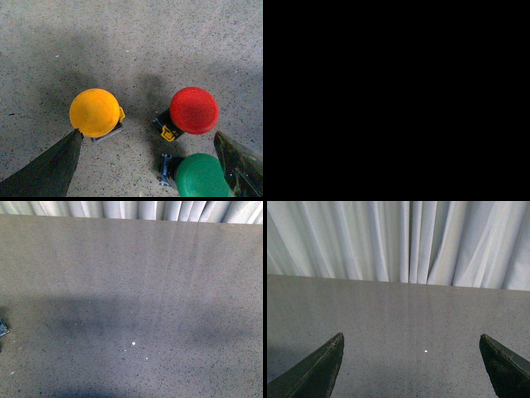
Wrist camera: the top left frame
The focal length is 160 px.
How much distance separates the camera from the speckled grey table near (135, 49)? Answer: The speckled grey table near (135, 49) sits about 22.6 centimetres away.
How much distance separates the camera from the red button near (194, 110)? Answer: The red button near (194, 110) sits about 12.3 centimetres away.
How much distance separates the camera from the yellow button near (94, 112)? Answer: The yellow button near (94, 112) sits about 11.8 centimetres away.
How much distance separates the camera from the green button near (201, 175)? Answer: The green button near (201, 175) sits about 10.2 centimetres away.
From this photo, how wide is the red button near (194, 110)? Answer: Close to 3.7 centimetres.
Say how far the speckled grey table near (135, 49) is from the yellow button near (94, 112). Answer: Close to 13.8 centimetres.
